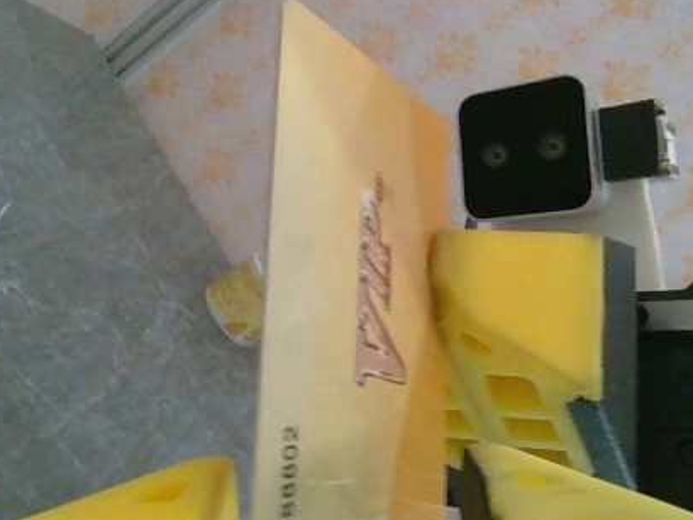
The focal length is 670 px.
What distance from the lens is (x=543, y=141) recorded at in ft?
0.661

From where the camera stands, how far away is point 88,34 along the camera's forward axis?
0.808m

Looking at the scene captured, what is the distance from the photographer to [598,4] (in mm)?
710

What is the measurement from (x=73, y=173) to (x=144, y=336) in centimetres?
16.6

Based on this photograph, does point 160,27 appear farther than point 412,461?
Yes

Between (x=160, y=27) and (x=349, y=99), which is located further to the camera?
(x=160, y=27)

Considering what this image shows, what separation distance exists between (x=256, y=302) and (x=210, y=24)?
16.12 inches

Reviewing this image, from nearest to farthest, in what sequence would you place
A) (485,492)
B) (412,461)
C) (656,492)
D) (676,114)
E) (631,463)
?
(485,492) < (412,461) < (631,463) < (656,492) < (676,114)

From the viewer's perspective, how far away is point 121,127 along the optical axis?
28.51 inches

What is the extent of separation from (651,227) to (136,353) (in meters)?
0.395

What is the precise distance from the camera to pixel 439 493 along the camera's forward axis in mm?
117

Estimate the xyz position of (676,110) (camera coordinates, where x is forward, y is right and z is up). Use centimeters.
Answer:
(68.5, 34.4, 15.6)

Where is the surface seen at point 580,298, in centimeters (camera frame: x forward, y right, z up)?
(12.3, 4.3, -0.7)

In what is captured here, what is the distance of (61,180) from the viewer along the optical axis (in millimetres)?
550

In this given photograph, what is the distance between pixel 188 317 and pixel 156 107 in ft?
1.243

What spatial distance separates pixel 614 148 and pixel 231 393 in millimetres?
449

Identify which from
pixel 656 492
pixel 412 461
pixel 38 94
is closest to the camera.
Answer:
pixel 412 461

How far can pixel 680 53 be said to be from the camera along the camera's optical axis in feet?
2.251

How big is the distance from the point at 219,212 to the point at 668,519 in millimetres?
787

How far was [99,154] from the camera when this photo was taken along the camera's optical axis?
2.094 ft

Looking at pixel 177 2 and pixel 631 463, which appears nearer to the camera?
pixel 631 463

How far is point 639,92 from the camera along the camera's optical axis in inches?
27.43

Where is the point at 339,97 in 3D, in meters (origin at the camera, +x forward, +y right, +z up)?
(0.097, -0.001, 0.024)
